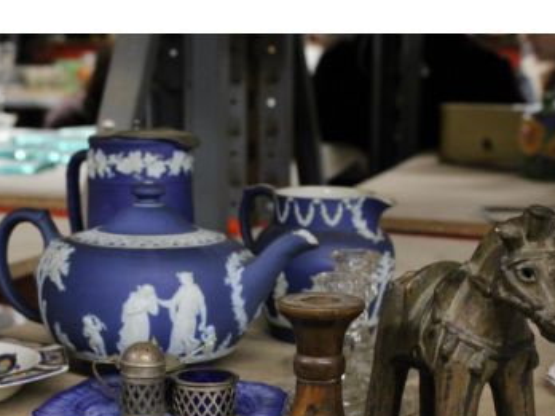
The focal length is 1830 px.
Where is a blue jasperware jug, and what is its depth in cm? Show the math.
Location: (327, 228)
Opposite edges: (255, 254), (393, 203)
Apparent size = √((393 − 255)² + (254 − 203)²) = 147 px
Physical size ≈ 11.9 cm
Distance from the camera = focal length × physical size / apparent size = 1830 × 11.9 / 147 = 148.1 cm
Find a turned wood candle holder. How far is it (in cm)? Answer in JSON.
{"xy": [318, 396], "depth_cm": 119.1}
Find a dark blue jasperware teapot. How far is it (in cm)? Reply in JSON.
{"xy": [145, 281], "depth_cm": 131.8}
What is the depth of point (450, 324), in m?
1.182
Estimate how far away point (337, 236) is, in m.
1.486
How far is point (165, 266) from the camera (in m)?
1.326
